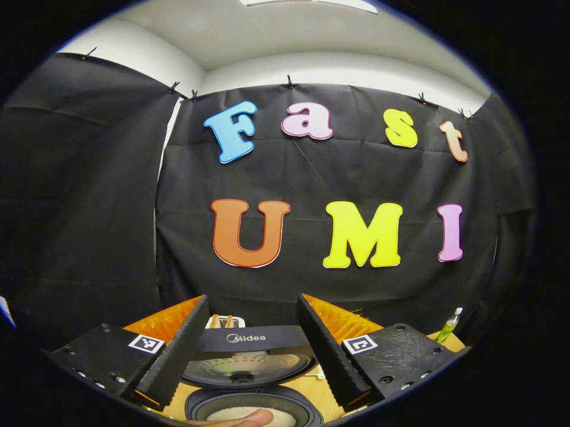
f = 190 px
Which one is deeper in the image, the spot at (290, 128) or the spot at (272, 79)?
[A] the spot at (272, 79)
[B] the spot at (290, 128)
A
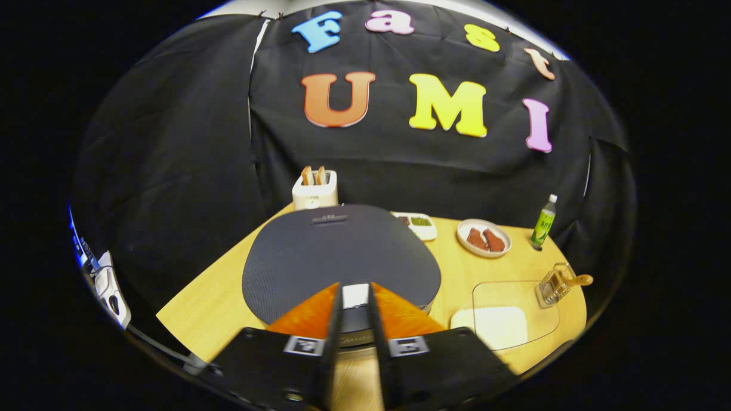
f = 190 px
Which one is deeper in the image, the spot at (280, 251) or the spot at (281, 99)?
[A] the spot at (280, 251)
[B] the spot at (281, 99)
B
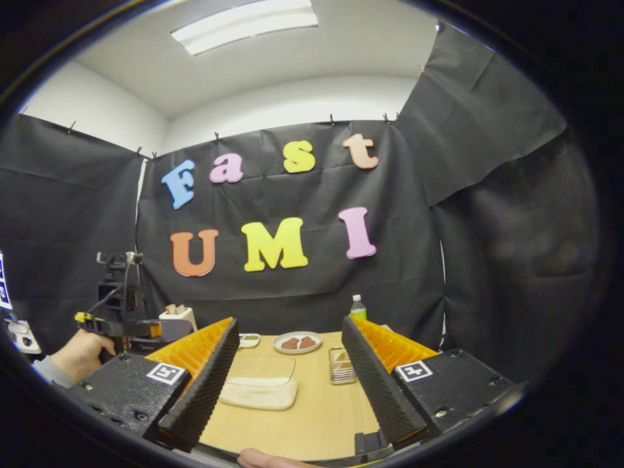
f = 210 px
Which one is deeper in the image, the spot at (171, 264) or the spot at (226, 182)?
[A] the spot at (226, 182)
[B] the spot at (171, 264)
A
